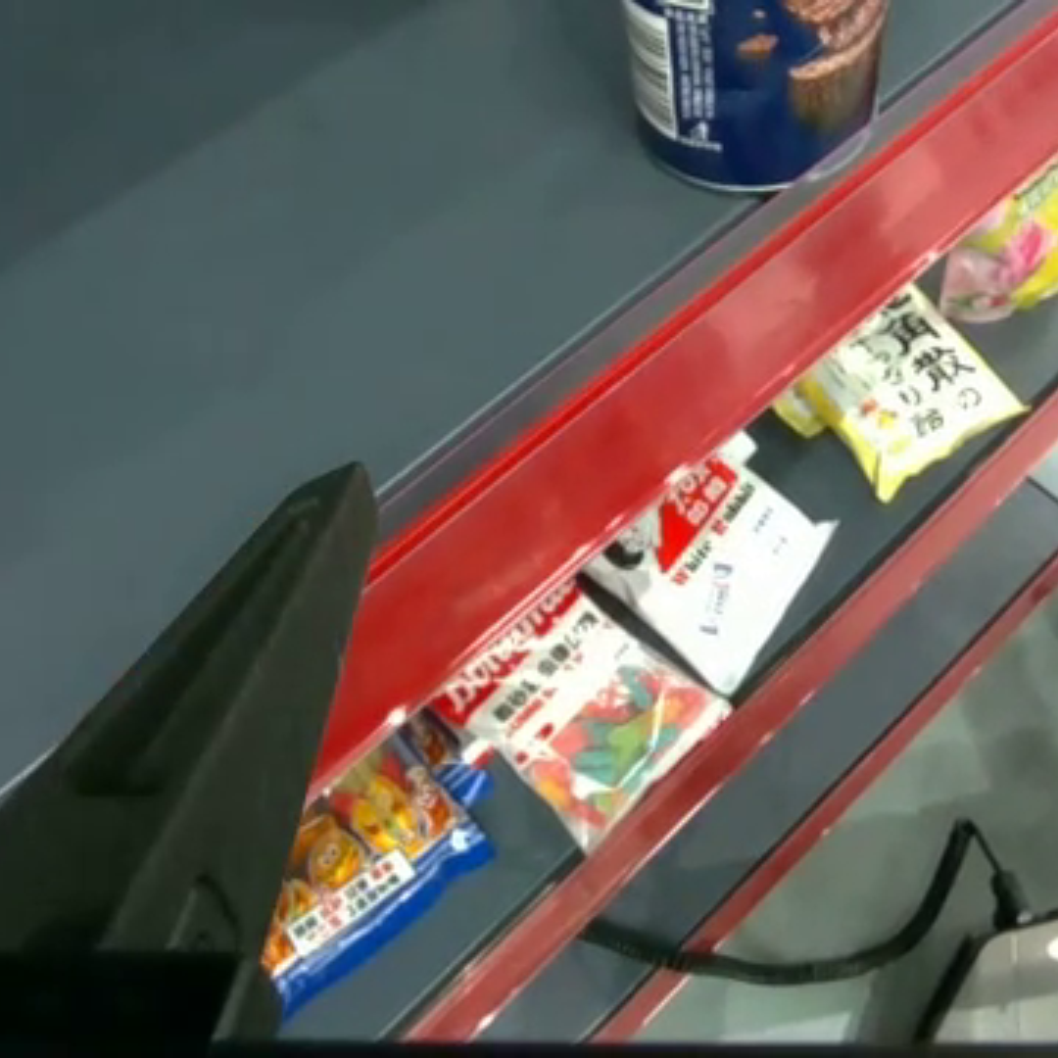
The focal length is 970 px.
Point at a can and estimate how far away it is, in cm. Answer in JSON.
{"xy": [750, 69], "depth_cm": 22.0}
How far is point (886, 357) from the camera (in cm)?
70.2
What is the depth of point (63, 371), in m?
0.245
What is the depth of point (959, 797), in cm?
110.1
